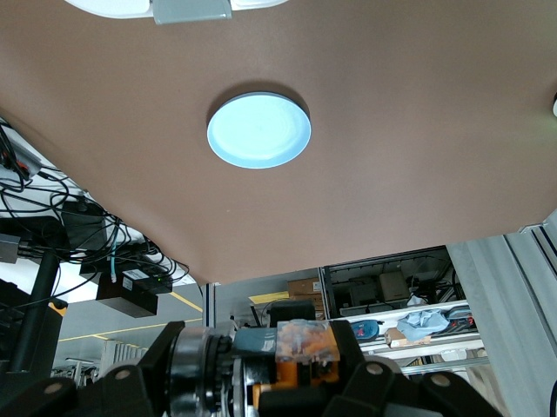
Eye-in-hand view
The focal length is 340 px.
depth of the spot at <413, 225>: 40 in
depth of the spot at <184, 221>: 34 in
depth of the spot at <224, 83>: 20 in
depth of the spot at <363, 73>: 21 in
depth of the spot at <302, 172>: 29 in
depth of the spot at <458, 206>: 37 in
